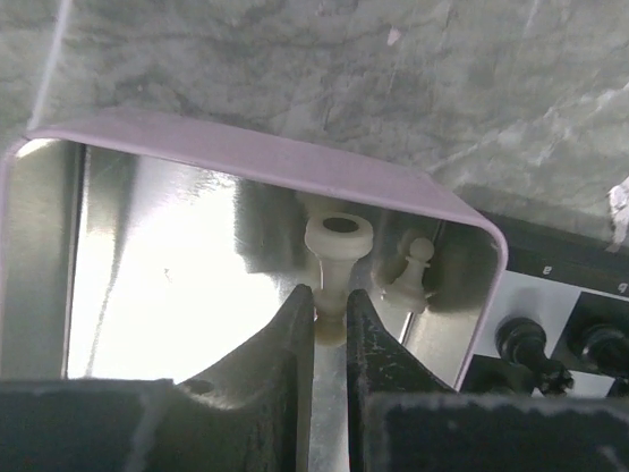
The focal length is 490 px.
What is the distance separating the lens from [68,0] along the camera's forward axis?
0.137m

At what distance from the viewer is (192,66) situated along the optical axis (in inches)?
5.69

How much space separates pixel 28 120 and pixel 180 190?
0.150ft

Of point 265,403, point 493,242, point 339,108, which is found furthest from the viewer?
point 339,108

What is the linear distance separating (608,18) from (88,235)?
17.8 centimetres

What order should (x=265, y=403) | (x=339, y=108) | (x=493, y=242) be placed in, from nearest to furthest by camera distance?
(x=265, y=403)
(x=493, y=242)
(x=339, y=108)

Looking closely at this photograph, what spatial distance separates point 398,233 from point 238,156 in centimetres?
6.6

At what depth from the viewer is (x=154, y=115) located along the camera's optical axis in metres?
0.144

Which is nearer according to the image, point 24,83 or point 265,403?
point 265,403

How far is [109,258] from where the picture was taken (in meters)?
0.162

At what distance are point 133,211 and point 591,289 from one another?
15.4 cm

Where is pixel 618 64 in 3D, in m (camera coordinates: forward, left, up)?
(0.152, -0.100, 0.057)

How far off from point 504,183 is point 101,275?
13.7cm

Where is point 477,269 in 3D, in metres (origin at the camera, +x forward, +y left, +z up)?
(0.140, -0.048, -0.010)

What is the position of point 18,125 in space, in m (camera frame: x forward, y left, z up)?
(0.147, 0.085, 0.032)

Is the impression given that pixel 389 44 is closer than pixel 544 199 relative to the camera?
Yes

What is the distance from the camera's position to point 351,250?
129 mm

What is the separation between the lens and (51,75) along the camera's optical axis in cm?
14.3

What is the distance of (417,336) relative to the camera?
17.2cm

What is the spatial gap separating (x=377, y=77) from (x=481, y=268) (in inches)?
2.57

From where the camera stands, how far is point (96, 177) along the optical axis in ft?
0.503

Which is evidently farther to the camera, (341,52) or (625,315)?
(625,315)

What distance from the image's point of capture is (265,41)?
143mm
